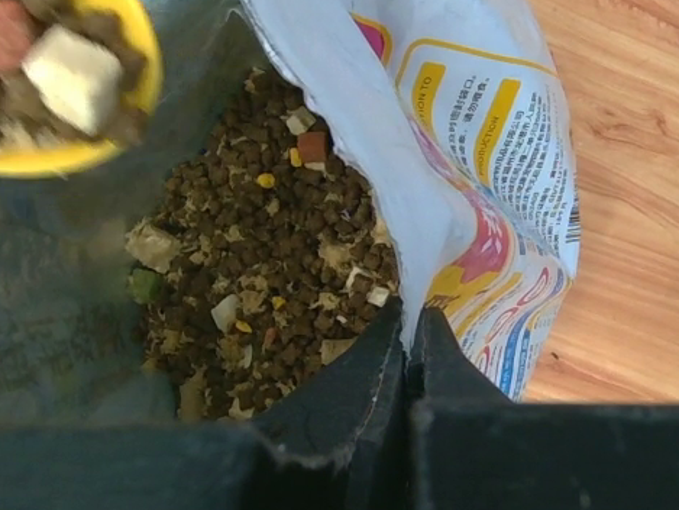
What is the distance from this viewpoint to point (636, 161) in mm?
398

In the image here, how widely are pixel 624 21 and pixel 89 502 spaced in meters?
0.442

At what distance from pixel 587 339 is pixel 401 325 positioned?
33.5 centimetres

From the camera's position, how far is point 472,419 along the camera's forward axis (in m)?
0.033

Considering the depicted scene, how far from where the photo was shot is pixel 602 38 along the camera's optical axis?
390 millimetres

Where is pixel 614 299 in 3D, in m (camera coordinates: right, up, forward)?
(0.192, -0.031, 0.410)

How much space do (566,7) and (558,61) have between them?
3.6 centimetres

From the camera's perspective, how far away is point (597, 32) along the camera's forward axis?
39.0 cm

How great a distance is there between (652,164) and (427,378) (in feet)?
1.220

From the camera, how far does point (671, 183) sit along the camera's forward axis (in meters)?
0.398

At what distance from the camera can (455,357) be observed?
105 millimetres

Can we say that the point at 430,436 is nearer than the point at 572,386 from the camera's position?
Yes

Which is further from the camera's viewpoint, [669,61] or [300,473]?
[669,61]

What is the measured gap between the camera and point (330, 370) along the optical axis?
0.334 feet

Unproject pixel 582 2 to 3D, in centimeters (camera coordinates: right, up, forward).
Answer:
(16.1, 16.8, 38.8)

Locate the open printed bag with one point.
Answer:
(468, 126)

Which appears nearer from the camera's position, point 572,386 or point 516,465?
point 516,465

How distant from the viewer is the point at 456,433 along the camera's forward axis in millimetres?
33
